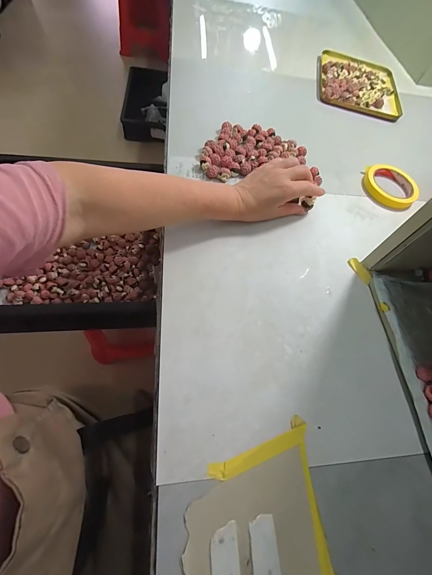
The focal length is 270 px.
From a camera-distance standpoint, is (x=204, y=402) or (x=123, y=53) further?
(x=123, y=53)

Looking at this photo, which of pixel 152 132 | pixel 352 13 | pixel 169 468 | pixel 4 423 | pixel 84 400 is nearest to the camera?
pixel 4 423

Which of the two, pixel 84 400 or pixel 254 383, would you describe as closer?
pixel 254 383

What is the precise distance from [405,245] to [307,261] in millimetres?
124

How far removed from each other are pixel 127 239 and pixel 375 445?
0.614 metres

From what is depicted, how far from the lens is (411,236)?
12.65 inches

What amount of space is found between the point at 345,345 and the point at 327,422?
0.097 m

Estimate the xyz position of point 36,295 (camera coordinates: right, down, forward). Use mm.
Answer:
(-393, 17, 600)

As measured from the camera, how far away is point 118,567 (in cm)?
29.0

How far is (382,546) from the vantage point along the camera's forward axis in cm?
24.8

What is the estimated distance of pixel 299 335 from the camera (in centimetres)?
33.7

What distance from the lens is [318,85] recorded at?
2.044 ft

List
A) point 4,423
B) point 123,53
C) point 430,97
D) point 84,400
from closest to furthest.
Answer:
point 4,423 → point 84,400 → point 430,97 → point 123,53

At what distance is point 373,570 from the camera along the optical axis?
24.1 centimetres

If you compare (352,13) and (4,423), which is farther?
(352,13)

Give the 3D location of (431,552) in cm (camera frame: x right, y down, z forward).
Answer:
(20.4, 25.0, 24.8)

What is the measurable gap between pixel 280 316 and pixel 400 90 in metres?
0.743

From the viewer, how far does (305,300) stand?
0.363 metres

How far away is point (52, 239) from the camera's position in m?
0.240

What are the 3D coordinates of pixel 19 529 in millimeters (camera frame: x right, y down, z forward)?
(-115, 143, 162)

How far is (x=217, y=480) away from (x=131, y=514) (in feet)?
0.485

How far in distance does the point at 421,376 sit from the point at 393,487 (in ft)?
0.414

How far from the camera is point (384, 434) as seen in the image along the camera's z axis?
29.4cm
